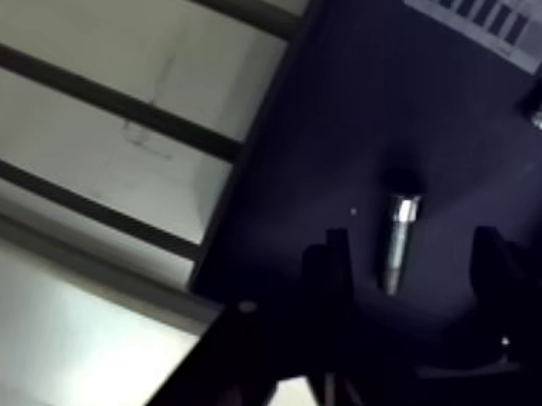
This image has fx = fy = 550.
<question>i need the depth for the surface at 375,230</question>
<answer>20.0 centimeters</answer>
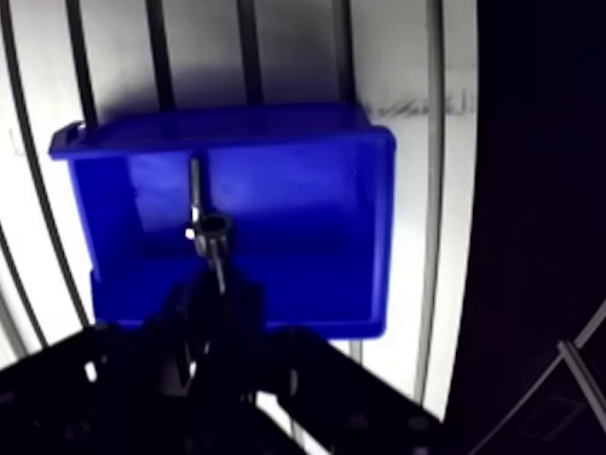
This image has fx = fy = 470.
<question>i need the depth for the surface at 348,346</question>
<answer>32.1 centimeters</answer>
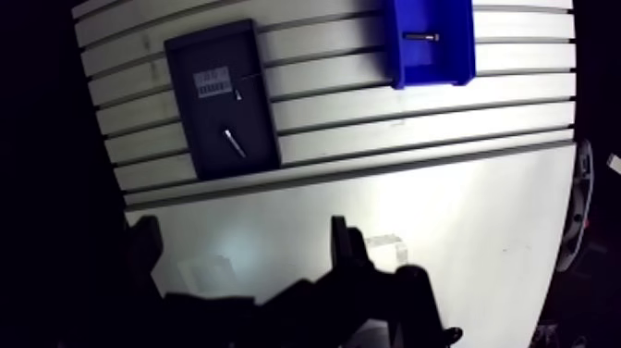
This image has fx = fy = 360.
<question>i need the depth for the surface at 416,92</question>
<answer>47.6 centimeters</answer>
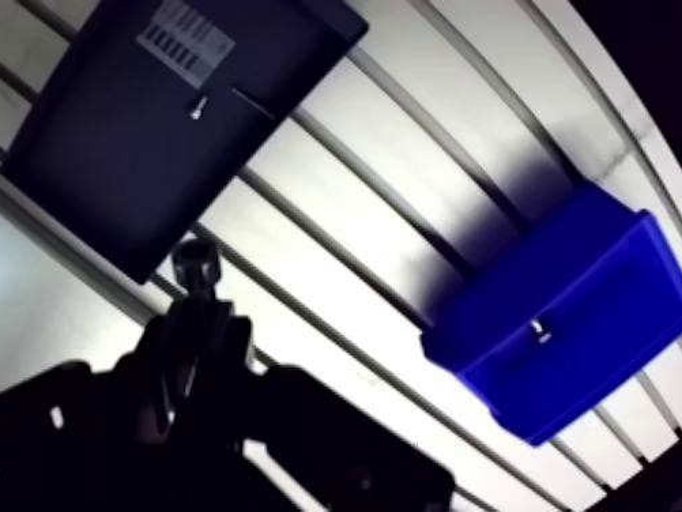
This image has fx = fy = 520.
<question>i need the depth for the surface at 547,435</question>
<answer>32.9 centimeters</answer>
